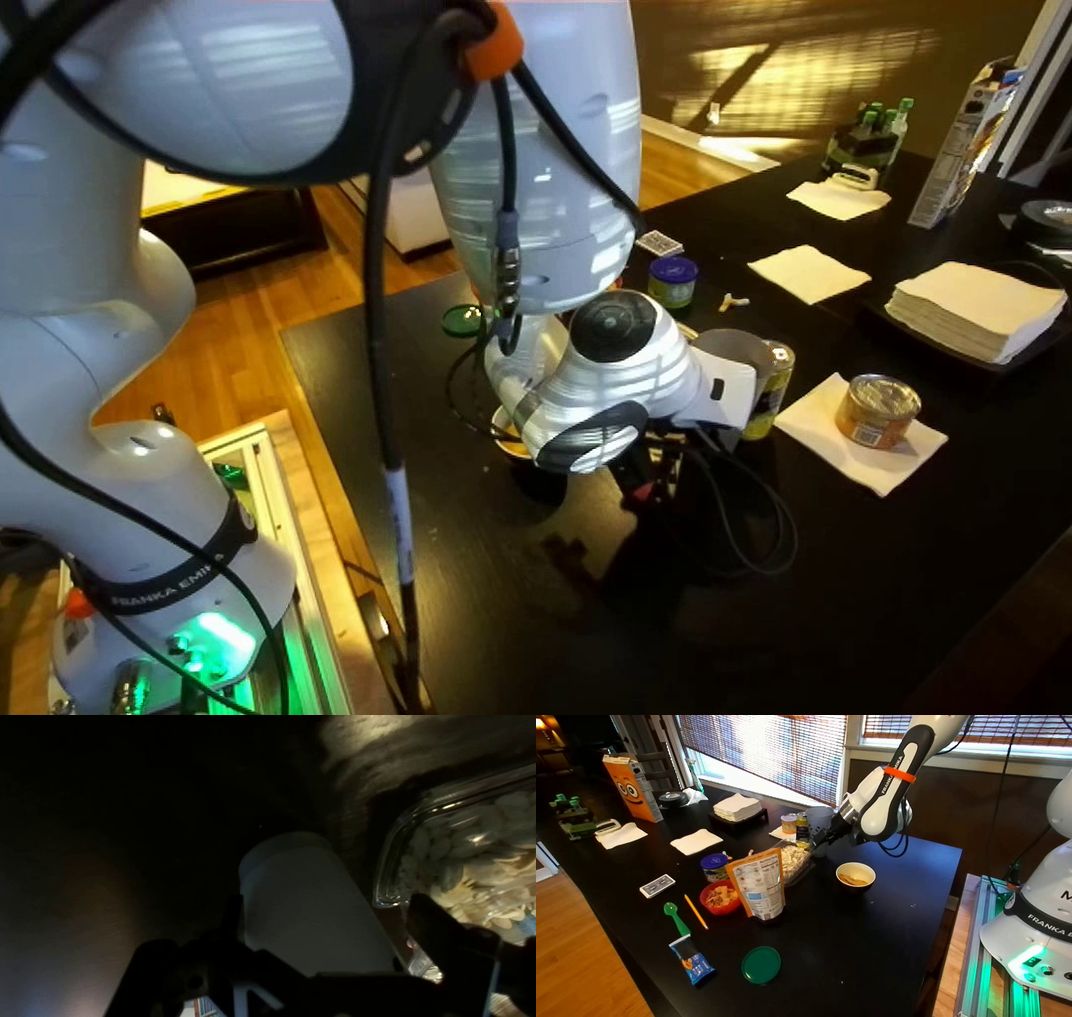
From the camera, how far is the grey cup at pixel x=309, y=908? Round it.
approximately 0.14 m
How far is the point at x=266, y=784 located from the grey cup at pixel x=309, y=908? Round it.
approximately 0.06 m
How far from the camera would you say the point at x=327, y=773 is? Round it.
approximately 0.14 m
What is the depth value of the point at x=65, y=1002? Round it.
approximately 0.30 m
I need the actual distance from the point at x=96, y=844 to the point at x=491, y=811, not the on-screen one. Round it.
approximately 0.21 m
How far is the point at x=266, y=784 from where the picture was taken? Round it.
approximately 0.14 m
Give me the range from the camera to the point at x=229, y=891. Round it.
approximately 0.21 m
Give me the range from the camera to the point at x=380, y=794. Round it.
approximately 0.16 m
